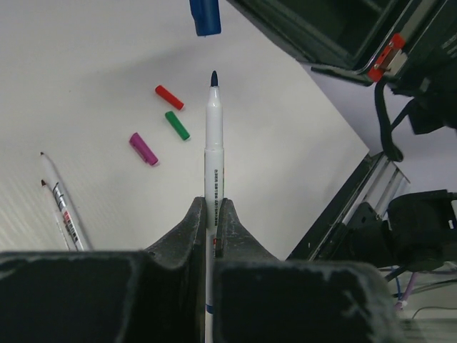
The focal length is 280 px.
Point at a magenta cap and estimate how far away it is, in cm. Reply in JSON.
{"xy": [137, 142], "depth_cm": 32.1}
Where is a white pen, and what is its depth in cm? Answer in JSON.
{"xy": [215, 139], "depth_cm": 12.9}
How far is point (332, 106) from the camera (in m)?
0.61
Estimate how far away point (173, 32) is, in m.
0.45
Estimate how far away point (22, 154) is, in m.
0.26
